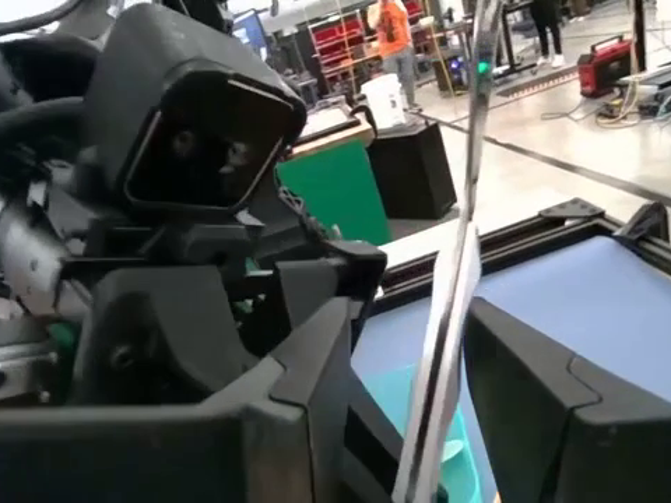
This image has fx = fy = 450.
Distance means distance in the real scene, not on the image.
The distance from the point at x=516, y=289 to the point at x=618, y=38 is 14 ft.
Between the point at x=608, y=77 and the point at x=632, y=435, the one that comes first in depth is the point at x=632, y=435.
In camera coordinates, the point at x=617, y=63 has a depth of 12 ft.
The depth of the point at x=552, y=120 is 13 ft.
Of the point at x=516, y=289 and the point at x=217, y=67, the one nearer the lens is the point at x=217, y=67.
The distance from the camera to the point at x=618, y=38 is 12 ft.
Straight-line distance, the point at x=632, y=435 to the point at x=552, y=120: 14 ft.
